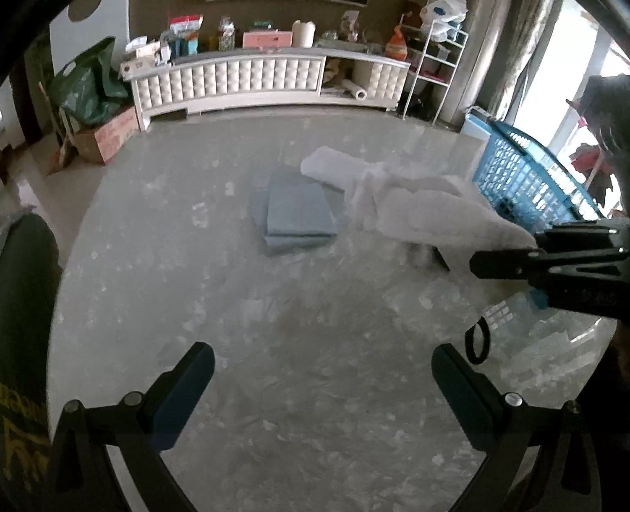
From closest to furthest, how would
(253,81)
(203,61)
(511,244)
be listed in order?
(511,244)
(203,61)
(253,81)

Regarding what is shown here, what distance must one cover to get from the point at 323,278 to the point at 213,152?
25.8cm

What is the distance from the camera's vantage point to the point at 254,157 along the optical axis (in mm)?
336

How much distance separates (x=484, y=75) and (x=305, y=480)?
92.69 inches

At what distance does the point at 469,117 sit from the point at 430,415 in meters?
2.129

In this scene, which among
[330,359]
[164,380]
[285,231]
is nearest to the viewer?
[164,380]

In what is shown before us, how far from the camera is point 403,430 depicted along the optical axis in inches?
6.23

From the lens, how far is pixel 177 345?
0.587ft

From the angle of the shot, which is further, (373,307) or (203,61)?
(203,61)

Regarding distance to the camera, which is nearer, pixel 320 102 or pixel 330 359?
pixel 330 359

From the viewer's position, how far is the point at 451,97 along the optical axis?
4.950ft

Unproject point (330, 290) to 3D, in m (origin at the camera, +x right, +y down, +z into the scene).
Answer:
(0.014, 0.031, 0.227)

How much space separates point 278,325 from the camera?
202mm

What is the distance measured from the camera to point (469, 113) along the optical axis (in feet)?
5.103

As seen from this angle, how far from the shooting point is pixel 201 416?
0.150 metres

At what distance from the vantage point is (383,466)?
0.140 m

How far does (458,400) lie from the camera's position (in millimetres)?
73

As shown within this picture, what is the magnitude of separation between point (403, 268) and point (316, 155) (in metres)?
0.180

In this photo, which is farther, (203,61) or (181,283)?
(203,61)

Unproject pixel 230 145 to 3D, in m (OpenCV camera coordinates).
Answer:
(-0.128, -0.169, 0.352)

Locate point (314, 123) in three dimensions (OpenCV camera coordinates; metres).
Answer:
(-0.002, -0.239, 0.421)

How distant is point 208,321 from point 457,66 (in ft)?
6.769

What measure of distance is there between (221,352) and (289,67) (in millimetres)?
1572
